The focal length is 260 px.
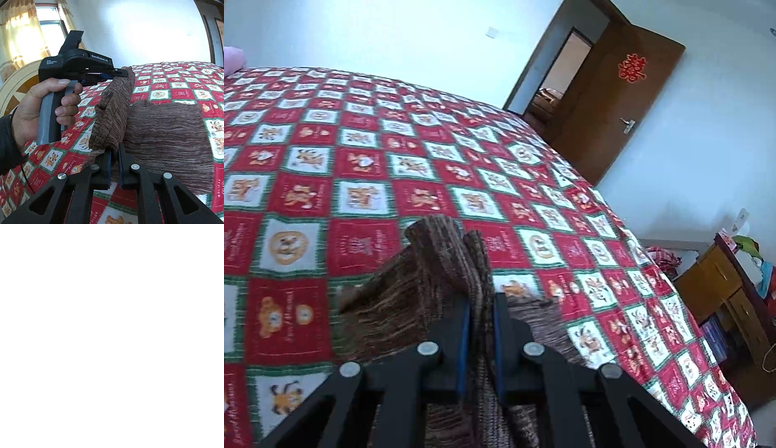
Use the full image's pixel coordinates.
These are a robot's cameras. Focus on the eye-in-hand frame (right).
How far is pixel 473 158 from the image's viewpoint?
0.59 metres

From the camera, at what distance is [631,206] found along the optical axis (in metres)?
2.09

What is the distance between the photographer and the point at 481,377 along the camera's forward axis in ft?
0.30

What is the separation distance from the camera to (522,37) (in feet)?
5.68

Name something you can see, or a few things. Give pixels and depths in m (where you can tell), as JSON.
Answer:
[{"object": "wooden cabinet", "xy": [737, 306]}, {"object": "brown door", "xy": [625, 98], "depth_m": 2.014}, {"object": "bed", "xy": [294, 185], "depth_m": 0.272}, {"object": "red paper cutting", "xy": [632, 66], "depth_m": 1.878}]

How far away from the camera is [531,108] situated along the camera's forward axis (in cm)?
420.6

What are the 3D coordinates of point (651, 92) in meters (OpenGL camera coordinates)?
(1.397, 1.202, -1.785)

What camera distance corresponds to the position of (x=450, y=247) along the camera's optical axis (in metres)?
0.13

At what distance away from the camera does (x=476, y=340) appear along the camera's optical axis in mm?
102

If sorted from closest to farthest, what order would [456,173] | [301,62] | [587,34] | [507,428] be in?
[507,428], [456,173], [301,62], [587,34]

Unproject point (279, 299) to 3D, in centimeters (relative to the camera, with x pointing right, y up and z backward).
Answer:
(-21.6, -7.2, -17.1)

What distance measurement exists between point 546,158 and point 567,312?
0.61 metres

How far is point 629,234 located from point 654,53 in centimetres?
218.5

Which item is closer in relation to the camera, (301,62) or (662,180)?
(301,62)

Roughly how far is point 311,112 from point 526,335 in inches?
24.78

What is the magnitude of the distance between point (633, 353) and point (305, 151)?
2.170 feet

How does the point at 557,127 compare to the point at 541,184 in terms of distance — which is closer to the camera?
the point at 541,184

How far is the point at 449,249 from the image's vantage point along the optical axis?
4.92 inches
